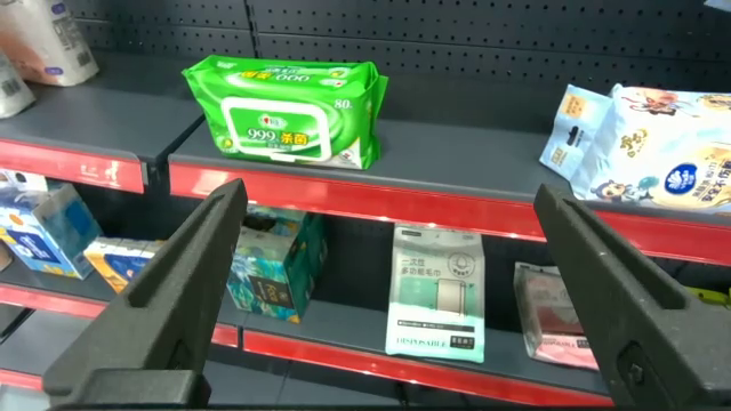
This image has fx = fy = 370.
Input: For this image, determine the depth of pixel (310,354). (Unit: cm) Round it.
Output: Pixel (310,354) is at a depth of 71 cm.
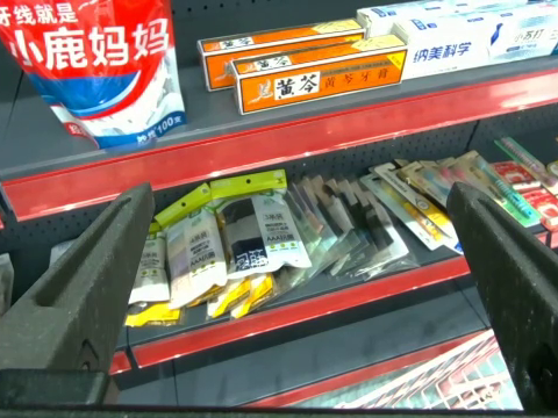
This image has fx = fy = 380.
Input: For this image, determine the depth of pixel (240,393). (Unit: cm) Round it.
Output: Pixel (240,393) is at a depth of 93 cm.
